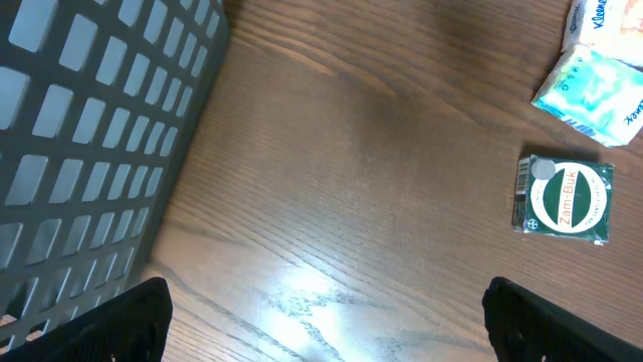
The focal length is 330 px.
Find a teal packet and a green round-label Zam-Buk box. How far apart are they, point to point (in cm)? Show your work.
Teal packet: pixel (590, 94), depth ~ 25.5 cm
Green round-label Zam-Buk box: pixel (564, 186), depth ~ 25.7 cm
Difference across the image ~ 7.6 cm
Depth difference = 25.7 - 25.5 = 0.2 cm
Straight-line distance = sqrt(difference across the image**2 + depth difference**2) = sqrt(7.6**2 + 0.2**2) = 7.6 cm
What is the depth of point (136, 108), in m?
0.213
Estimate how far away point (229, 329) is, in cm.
31.0
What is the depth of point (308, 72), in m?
0.313
